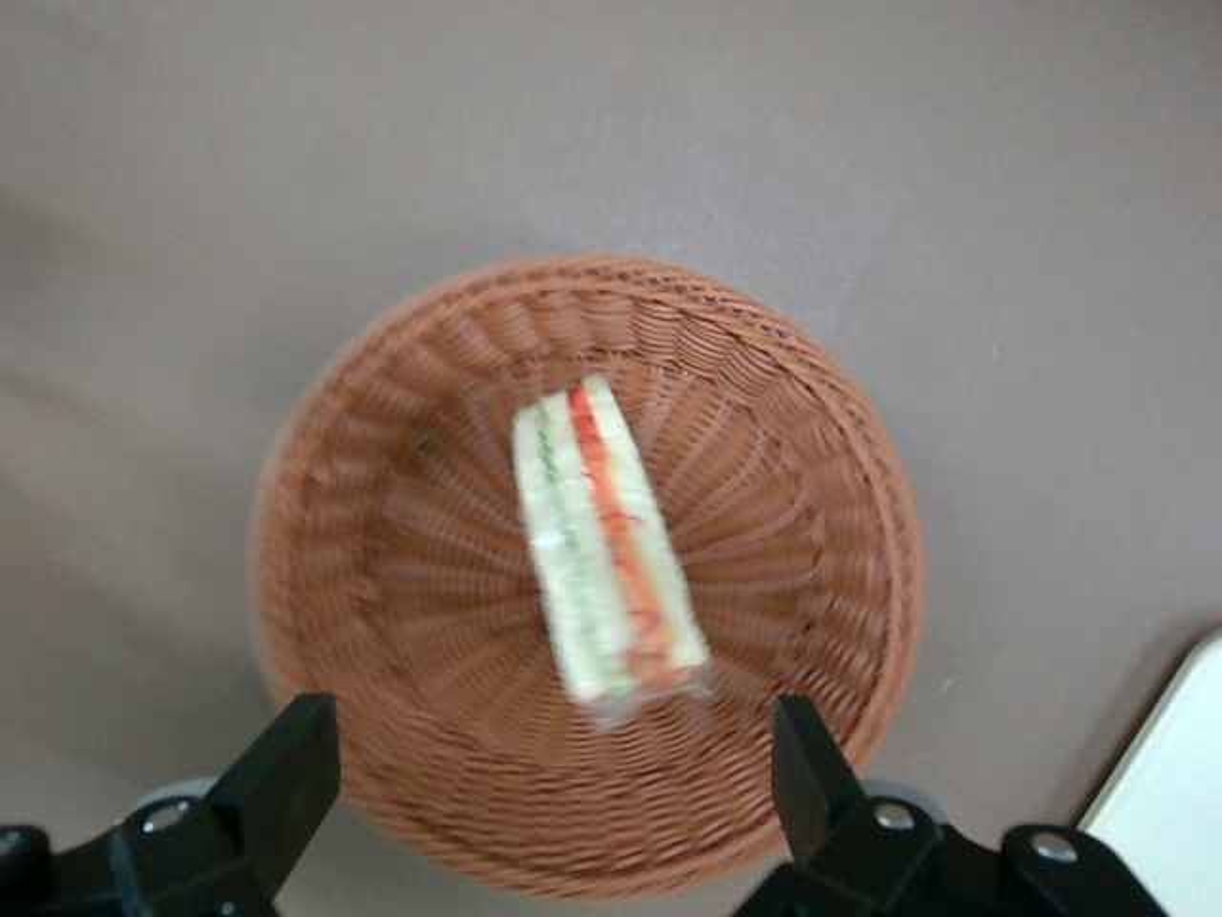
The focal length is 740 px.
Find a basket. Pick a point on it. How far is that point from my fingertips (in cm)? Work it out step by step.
Where the fingertips would meet: pixel (561, 705), depth ≈ 16.3 cm
Basket: pixel (382, 574), depth ≈ 35.8 cm
Forward = object depth − fingertip depth = 35.8 − 16.3 = 19.5 cm
Right of the fingertips ≈ -10.1 cm
Down from the fingertips ≈ -0.1 cm
Distance = √(forward² + right² + down²) = √(19.5² + (-10.1)² + (-0.1)²) = 22.0 cm
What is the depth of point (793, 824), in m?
0.13
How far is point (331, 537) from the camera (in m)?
0.34
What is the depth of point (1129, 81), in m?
0.33
